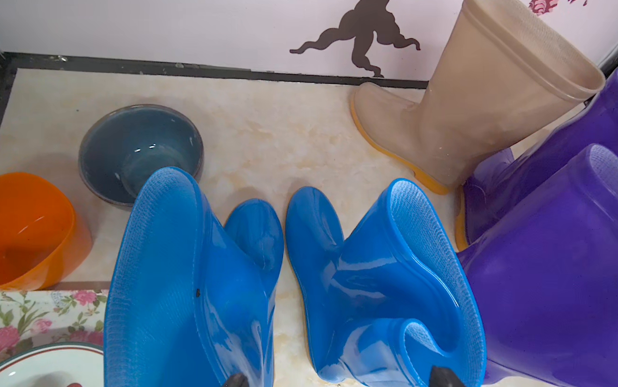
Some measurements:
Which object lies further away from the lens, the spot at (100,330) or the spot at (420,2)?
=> the spot at (420,2)
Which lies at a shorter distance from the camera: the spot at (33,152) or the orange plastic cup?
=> the orange plastic cup
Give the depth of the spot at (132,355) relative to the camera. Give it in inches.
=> approximately 6.1 in
